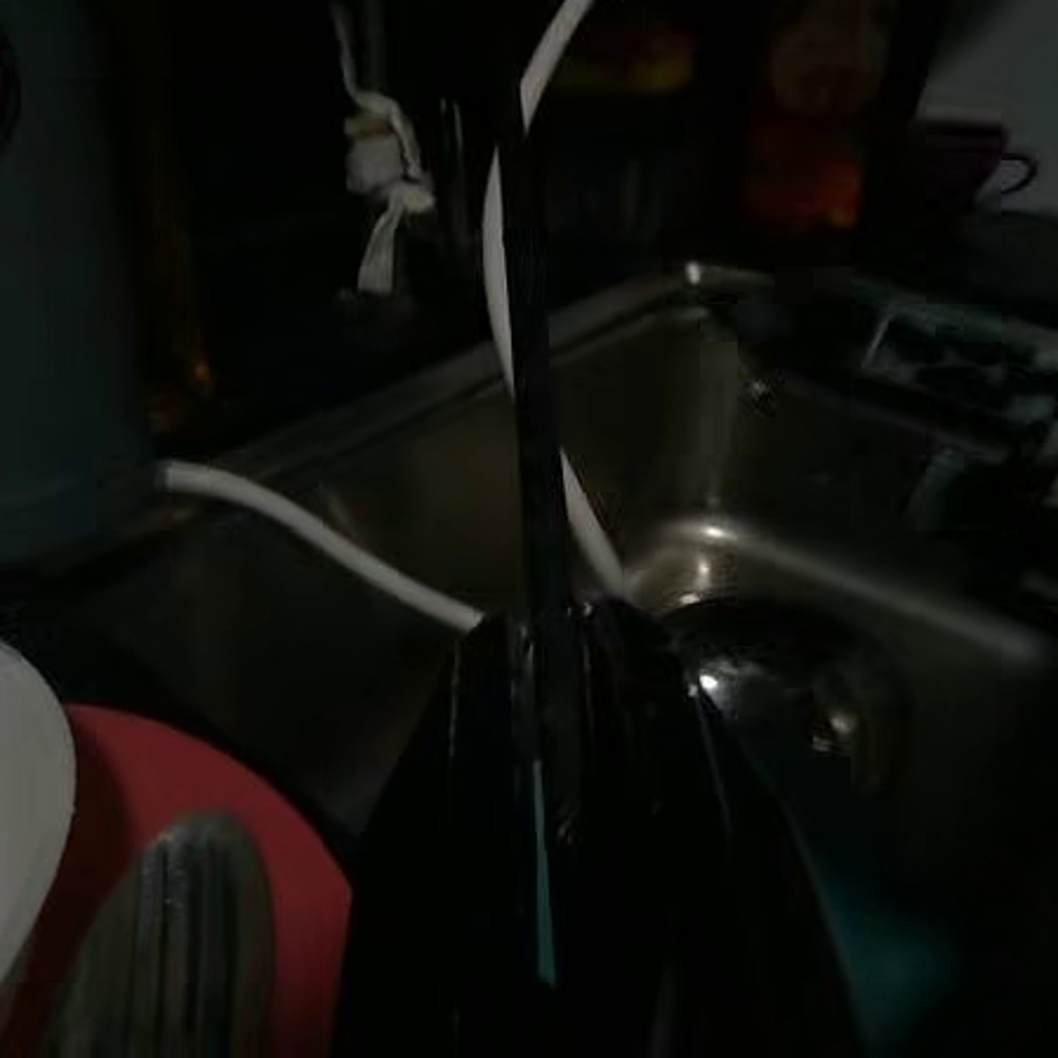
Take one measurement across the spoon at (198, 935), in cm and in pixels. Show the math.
Real span ~ 3.8 cm
Opposite edges: (86, 935), (274, 935)
Span in the image = 274 - 86 = 188 px
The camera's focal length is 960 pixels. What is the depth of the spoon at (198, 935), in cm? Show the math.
Depth = focal length * real span / span in the image = 960 * 3.8 / 188 = 19.4 cm
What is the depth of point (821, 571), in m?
0.648
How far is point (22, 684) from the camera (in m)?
0.195
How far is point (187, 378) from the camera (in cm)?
42.0
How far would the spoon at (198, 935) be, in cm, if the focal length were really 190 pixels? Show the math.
Depth = focal length * real span / span in the image = 190 * 3.8 / 188 = 3.8 cm
